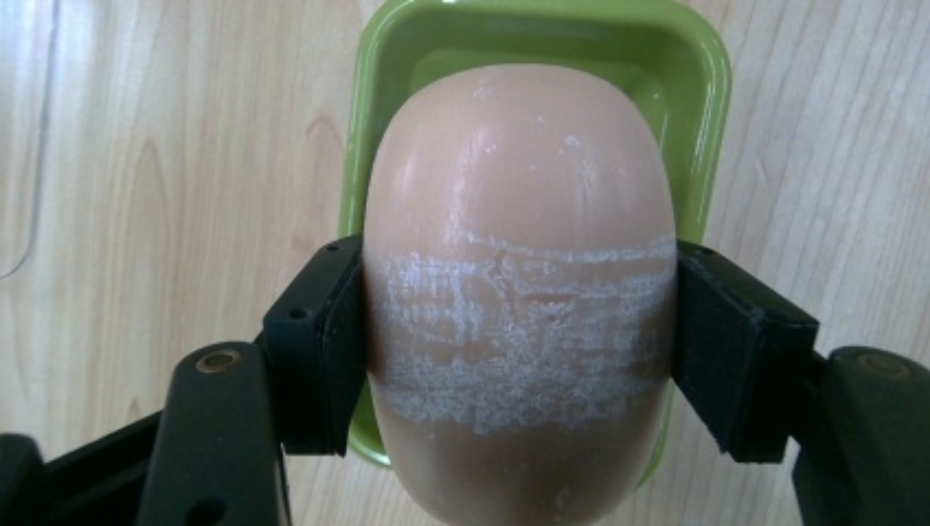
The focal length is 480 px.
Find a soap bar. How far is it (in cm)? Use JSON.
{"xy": [518, 250], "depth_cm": 6.5}
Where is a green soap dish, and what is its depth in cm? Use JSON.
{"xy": [641, 42], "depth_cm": 11.6}
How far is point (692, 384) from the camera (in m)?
0.08
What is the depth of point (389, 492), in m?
0.17
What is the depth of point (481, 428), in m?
0.07
